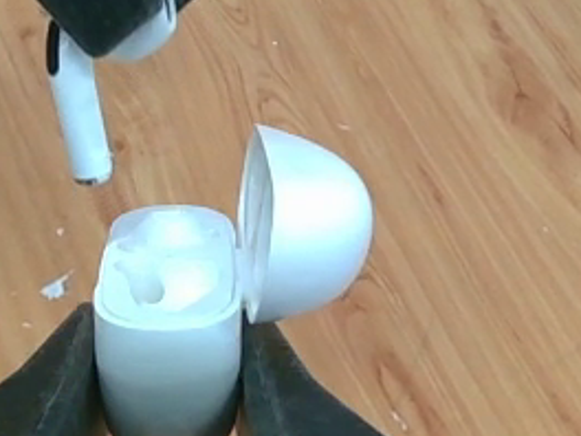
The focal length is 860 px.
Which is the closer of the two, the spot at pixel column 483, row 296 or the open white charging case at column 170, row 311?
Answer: the open white charging case at column 170, row 311
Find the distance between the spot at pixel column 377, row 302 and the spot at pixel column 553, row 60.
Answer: approx. 260 millimeters
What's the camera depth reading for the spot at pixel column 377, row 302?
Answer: approx. 413 millimeters
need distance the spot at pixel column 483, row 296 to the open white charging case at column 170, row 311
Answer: approx. 349 millimeters
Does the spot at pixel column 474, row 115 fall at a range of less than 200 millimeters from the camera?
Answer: no
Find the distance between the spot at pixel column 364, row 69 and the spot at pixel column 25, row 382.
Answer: approx. 420 millimeters
